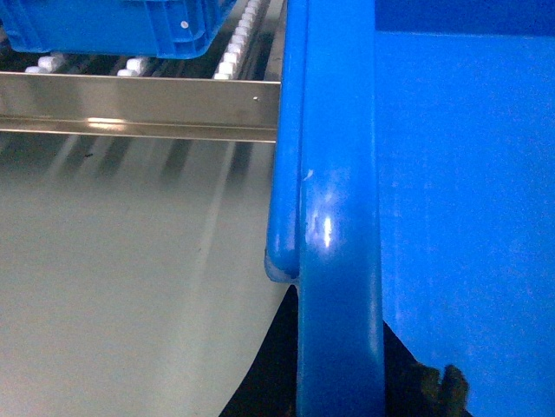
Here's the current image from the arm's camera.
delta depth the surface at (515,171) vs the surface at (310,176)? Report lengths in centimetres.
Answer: The gap is 16.7 cm.
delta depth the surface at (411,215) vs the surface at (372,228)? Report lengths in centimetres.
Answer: The gap is 16.2 cm.
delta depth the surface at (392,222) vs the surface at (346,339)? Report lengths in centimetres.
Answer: The gap is 16.5 cm.
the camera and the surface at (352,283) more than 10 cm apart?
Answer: no
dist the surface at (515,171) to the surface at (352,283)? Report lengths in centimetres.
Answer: That's roughly 22.6 cm.
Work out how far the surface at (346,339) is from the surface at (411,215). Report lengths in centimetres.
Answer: 18.2 cm
